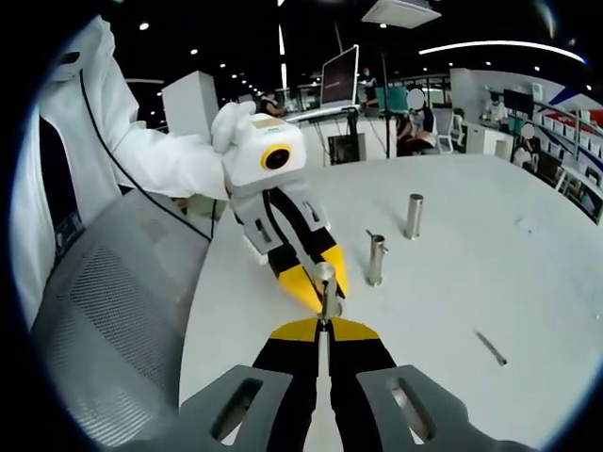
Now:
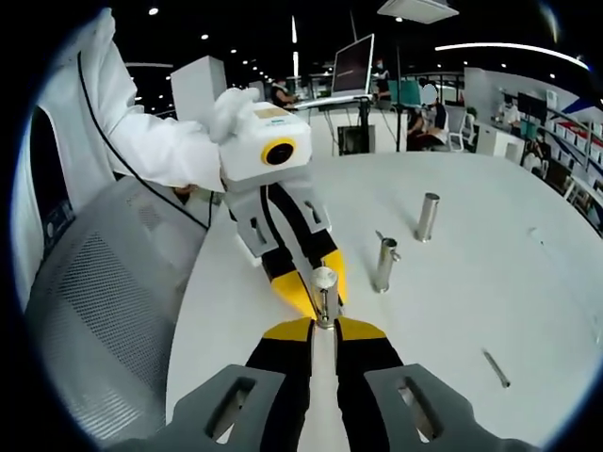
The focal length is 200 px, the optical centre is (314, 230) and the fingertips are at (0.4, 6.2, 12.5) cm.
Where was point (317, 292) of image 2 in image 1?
[320, 283]
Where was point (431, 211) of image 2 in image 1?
[416, 210]
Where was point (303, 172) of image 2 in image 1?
[300, 176]
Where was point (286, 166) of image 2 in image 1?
[285, 170]
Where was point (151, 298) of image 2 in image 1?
[160, 305]
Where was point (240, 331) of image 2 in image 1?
[248, 330]
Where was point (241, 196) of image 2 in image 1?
[245, 200]
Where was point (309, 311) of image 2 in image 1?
[315, 302]
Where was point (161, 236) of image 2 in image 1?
[167, 248]
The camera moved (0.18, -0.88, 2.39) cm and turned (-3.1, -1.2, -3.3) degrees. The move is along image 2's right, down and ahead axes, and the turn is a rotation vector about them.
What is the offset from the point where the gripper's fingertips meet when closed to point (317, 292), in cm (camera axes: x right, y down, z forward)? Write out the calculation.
Same point in image 1: (320, 283)
Lens distortion: small
Corrected for the turn = (320, 283) rotated by (3.1, 1.2, 3.3) degrees = (321, 272)
Shift in y = 272 - 292 = -20 px
Pixels from centre = 272 - 230 = 42 px
Depth = (focal length * move down - pixels from centre * move ahead) / shift = (200 * (-0.88) - 42 * 2.39) / (-20) = (-176 - 100.38) / (-20) = -276.38 / (-20) = 13.8 cm
Right of the camera = (x - centre x) * depth / focal length = (317 - 314) * 13.8 / 200 = 0.2 cm
Down from the camera = (y - centre y) * depth / focal length = (292 - 230) * 13.8 / 200 = 4.3 cm
Offset = (right, down, depth) - fingertips = (0.2, 4.3, 13.8) - (0.4, 6.2, 12.5) = (-0.2, -1.9, 1.3) cm
Would the fingertips close on that exact spot? maybe
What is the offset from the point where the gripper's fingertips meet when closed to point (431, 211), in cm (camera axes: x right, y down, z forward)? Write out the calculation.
Same point in image 1: (416, 210)
Lens distortion: too large to triangulate
Depth by eye ≈ 21.2 cm
Right of the camera ≈ 14.2 cm
Down from the camera ≈ -2.3 cm
Offset = (right, down, depth) - fingertips = (14.2, -2.3, 21.2) - (0.4, 6.2, 12.5) = (13.8, -8.5, 8.7) cm
Would the fingertips close on that exact spot? no
